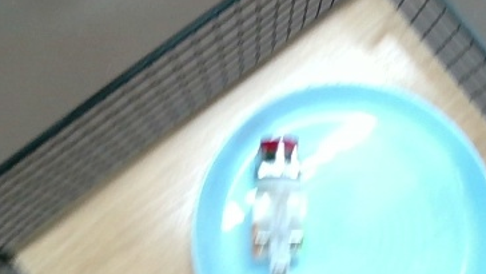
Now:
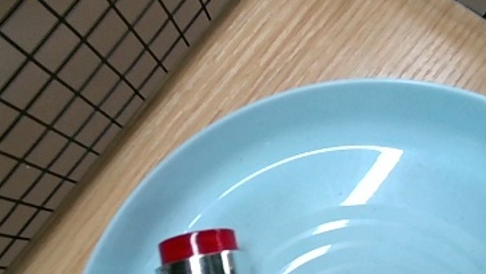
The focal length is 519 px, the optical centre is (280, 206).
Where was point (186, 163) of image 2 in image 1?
[281, 103]
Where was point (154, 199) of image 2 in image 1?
[260, 117]
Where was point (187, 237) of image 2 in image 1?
[279, 139]
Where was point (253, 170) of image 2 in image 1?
[312, 115]
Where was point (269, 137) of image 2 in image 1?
[325, 101]
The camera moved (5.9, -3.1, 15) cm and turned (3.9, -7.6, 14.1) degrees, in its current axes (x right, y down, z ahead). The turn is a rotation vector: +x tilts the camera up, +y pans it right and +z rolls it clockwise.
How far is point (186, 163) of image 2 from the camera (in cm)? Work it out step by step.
In image 1: (281, 103)
Lens distortion: small
Without the rotation = (281, 103) rotated by (-3.9, 7.6, -14.1) degrees = (328, 133)
Disparity in x = 328 − 186 = 142 px
Pixels from centre = 328 − 280 = 48 px
Depth = (focal length × move right − pixels from centre × move ahead) ÷ disparity = (519 × 5.9 − 48 × 15) ÷ 142 = (3062.1 − 720) ÷ 142 = 2342.1 ÷ 142 = 16.5 cm
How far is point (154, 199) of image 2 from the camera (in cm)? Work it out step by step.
In image 1: (260, 117)
Lens distortion: small
Without the rotation = (260, 117) rotated by (-3.9, 7.6, -14.1) degrees = (312, 152)
Disparity in x = 312 − 154 = 158 px
Pixels from centre = 312 − 280 = 32 px
Depth = (focal length × move right − pixels from centre × move ahead) ÷ disparity = (519 × 5.9 − 32 × 15) ÷ 158 = (3062.1 − 480) ÷ 158 = 2582.1 ÷ 158 = 16.3 cm
